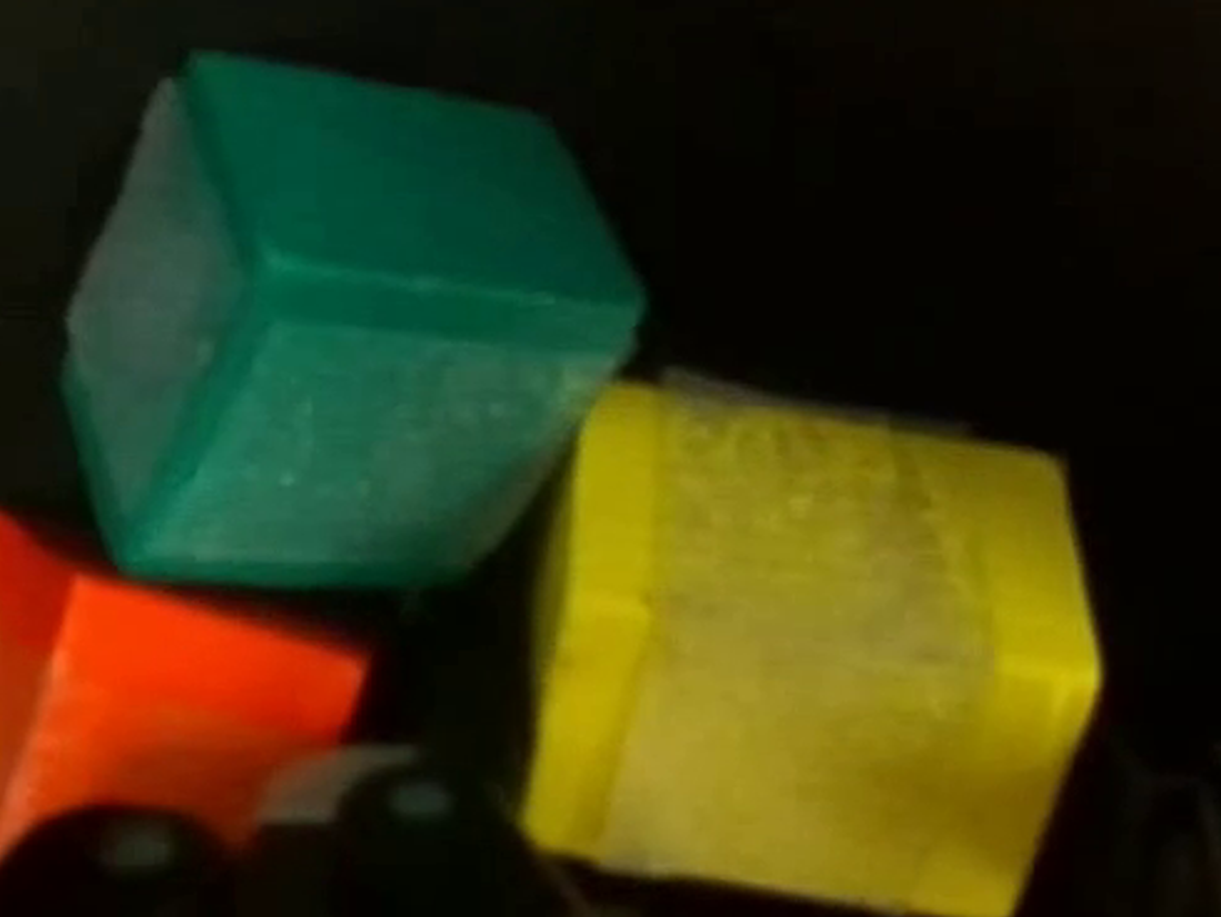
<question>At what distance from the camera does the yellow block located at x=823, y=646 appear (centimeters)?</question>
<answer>About 13.6 cm</answer>
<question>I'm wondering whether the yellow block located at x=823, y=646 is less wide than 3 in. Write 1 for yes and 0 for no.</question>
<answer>1</answer>
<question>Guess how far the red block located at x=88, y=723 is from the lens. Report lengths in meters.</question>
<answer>About 0.136 m</answer>
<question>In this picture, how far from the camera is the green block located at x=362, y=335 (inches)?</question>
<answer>About 4.9 in</answer>
